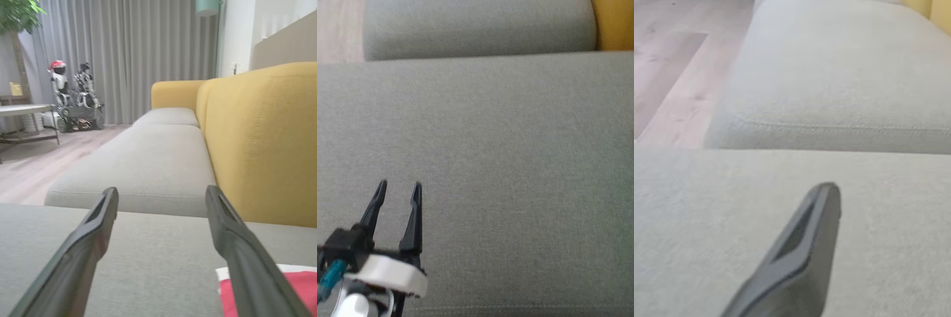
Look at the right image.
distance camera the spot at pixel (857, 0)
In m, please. About 1.488m.
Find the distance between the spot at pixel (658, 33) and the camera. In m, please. About 2.401m.
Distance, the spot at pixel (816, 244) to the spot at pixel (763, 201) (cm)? About 31.3cm.
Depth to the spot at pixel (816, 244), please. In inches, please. About 3.5in.
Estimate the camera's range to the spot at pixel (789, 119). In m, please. About 0.667m.
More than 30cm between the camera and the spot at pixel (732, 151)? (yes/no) Yes.
